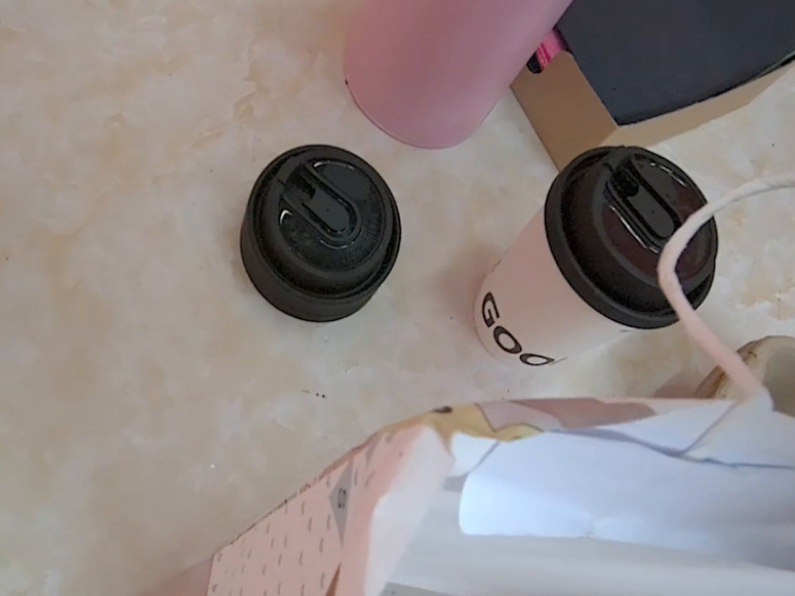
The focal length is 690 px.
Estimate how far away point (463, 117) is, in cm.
44.1
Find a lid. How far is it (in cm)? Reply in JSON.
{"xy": [318, 234], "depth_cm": 37.3}
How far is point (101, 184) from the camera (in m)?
0.397
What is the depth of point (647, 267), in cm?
31.6
